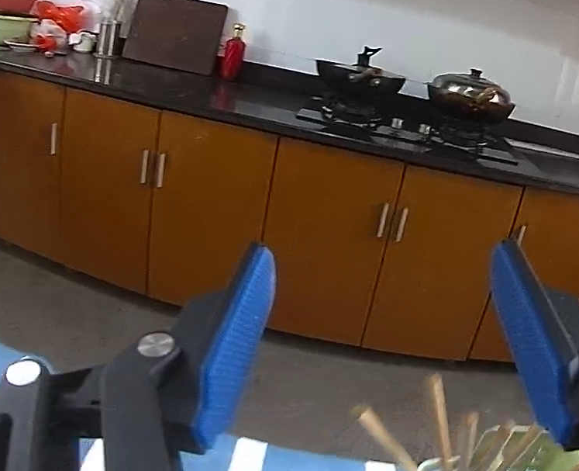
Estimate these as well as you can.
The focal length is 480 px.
Between the spot at pixel (x=344, y=139) and the spot at pixel (x=476, y=15), the more distant from the lens is the spot at pixel (x=476, y=15).
The spot at pixel (x=418, y=8) is at a depth of 1.65 m.
The distance from the camera to the spot at pixel (x=157, y=114) is 1.38 m.
From the viewpoint of this photo, the spot at pixel (x=552, y=240) is 1.35 m away.
By my estimate, the spot at pixel (x=381, y=81) is 1.40 m from the camera.
The 3D distance between the spot at pixel (x=552, y=240) and the spot at pixel (x=418, y=8) comes to 1.02 m.
The estimated depth of the spot at pixel (x=12, y=167) from the camera is 1.56 m.
